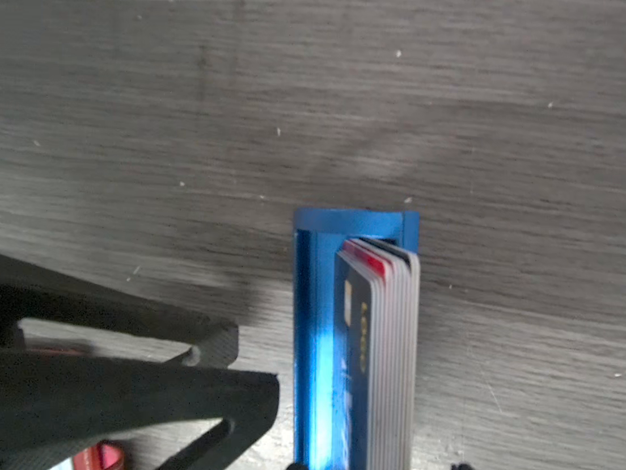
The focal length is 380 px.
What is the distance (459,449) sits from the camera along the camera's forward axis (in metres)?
0.133

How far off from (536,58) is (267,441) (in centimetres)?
17.0

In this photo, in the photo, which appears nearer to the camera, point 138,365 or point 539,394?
point 138,365

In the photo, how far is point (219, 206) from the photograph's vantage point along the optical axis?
0.534 ft

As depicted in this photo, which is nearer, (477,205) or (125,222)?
(477,205)

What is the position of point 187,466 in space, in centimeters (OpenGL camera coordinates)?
(-3.2, -5.7, -10.7)

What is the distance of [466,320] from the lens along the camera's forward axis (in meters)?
0.130

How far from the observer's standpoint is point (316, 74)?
14.5 centimetres

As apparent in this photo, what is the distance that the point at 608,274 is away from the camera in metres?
0.112

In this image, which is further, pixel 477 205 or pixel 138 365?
pixel 477 205

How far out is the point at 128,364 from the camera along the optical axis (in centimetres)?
9.4

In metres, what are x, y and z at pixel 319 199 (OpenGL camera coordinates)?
(0.004, 0.012, -0.148)

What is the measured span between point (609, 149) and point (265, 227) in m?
0.125

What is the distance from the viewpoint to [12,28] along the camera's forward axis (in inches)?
7.49

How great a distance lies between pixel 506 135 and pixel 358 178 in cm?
5.4

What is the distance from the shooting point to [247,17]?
6.03 inches

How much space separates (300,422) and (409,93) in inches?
4.55
